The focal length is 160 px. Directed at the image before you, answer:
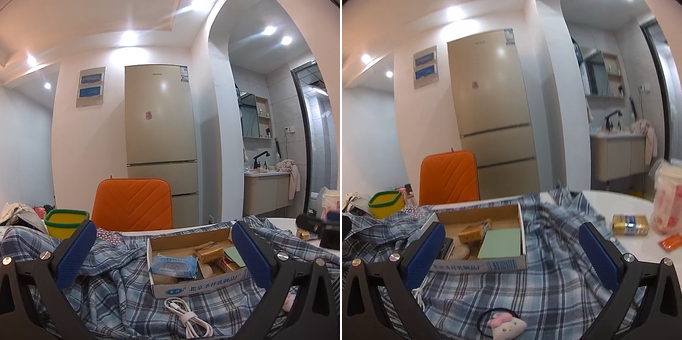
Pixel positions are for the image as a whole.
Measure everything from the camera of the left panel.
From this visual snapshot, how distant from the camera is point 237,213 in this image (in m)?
1.393

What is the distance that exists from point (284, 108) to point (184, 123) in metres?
1.667

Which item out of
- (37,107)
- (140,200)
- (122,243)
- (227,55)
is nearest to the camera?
(122,243)

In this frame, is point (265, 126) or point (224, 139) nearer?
point (224, 139)

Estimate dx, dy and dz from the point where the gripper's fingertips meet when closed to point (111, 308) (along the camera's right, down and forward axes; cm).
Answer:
(-8.8, 19.1, 5.0)

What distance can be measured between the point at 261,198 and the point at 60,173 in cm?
217.2

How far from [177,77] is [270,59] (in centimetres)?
157.4

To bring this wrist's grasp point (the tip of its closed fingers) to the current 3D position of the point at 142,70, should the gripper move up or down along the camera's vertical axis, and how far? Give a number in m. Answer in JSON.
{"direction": "up", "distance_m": 0.848}

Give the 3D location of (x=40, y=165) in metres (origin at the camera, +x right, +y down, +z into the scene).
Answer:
(-2.615, -0.126, 2.475)

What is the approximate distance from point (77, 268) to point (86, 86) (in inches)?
77.66

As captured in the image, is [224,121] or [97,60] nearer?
[224,121]

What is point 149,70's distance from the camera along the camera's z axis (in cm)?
112.1

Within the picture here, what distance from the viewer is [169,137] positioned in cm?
117.2

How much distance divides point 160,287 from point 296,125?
2.291 metres

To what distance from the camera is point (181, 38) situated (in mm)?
1480

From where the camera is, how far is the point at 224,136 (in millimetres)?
1336

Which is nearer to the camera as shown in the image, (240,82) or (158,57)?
(158,57)

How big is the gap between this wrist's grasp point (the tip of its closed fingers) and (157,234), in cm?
41.7

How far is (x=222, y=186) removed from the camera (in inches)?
53.10

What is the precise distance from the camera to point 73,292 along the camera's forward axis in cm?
17.6

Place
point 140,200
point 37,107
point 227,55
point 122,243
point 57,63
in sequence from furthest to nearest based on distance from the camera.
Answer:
point 37,107 → point 57,63 → point 227,55 → point 140,200 → point 122,243

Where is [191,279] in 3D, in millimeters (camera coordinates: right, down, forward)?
(39, 189, 230)

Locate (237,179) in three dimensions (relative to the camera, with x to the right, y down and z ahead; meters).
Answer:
(0.610, 0.081, 1.371)

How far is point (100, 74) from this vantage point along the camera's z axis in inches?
59.51

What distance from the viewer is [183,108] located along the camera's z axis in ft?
3.899

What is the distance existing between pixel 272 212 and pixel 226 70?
1.985 meters

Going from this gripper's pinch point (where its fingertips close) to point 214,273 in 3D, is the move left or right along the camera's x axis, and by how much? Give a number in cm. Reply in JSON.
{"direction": "right", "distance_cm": 10.6}
